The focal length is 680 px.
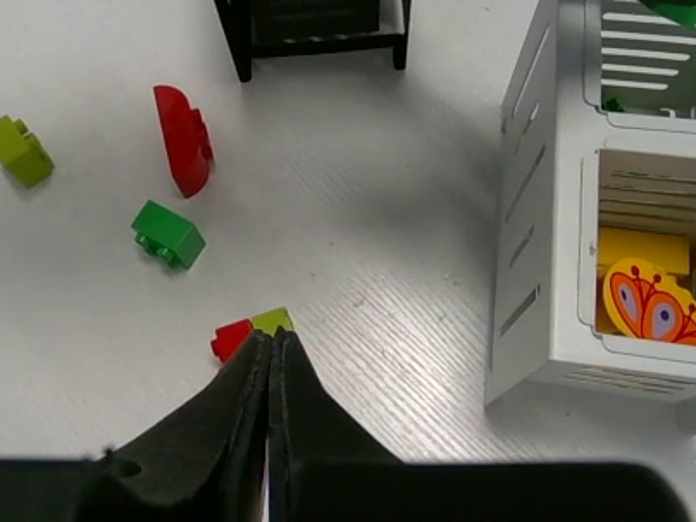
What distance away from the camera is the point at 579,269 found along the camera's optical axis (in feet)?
0.830

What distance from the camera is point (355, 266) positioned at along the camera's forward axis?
0.394 meters

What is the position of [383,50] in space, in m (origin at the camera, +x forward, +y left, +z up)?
(0.444, -0.022, 0.137)

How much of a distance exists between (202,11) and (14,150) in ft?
0.526

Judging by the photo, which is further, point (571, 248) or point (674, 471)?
point (674, 471)

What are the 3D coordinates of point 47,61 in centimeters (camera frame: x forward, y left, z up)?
(45.0, 20.6, 13.7)

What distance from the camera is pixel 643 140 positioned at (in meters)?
0.270

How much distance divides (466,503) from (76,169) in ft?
1.422

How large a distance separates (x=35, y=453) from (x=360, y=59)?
311 mm

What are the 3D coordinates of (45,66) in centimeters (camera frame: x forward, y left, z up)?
(44.9, 20.7, 13.3)

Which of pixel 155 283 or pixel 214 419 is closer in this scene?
pixel 214 419

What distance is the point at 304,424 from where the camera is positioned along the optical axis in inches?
3.62

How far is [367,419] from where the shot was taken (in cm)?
36.5

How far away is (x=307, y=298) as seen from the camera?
0.388 metres

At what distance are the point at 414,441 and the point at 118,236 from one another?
212 mm

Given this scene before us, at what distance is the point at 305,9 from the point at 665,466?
1.044ft

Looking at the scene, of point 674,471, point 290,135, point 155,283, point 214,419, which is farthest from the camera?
point 290,135

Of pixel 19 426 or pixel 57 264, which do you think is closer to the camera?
pixel 19 426

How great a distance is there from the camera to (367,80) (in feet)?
1.434

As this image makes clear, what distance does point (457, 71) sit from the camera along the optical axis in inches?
17.20

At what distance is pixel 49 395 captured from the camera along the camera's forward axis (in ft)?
1.222

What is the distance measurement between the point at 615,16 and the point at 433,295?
6.58 inches

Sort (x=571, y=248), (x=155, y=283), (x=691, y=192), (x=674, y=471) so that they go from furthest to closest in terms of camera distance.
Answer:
(x=155, y=283) → (x=674, y=471) → (x=691, y=192) → (x=571, y=248)
